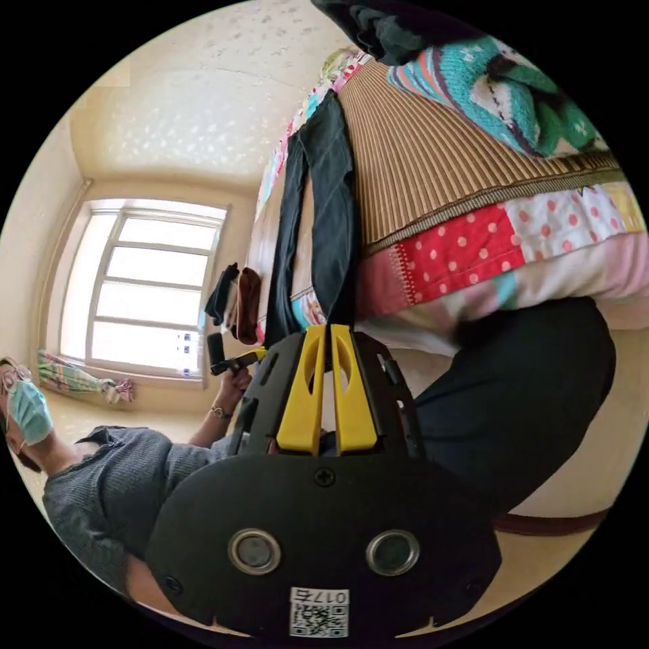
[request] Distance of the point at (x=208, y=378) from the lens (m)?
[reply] about 1.824m
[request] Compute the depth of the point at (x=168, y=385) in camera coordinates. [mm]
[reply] about 1595mm
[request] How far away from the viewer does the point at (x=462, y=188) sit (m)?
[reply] about 0.136m
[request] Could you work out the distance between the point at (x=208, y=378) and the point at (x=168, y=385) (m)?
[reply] about 0.474m
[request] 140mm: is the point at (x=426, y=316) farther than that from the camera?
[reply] yes
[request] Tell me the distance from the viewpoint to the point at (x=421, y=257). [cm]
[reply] about 19.9cm
